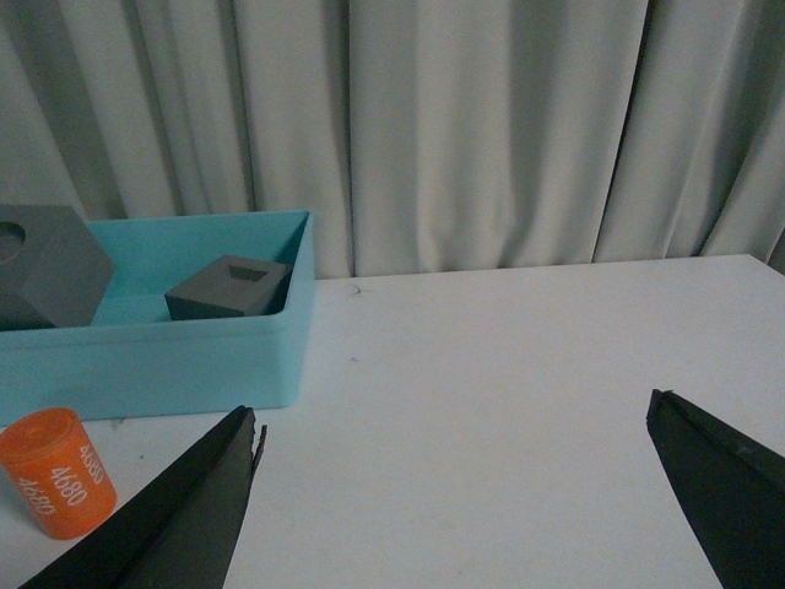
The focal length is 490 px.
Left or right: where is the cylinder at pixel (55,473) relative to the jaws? left
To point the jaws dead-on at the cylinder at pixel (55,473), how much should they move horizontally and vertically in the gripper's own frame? 22.3 cm left, then 17.9 cm down.
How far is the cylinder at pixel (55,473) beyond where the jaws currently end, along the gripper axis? Approximately 13.5 cm.
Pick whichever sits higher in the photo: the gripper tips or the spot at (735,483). The gripper tips.
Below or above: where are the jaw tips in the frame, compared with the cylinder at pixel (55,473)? Above.
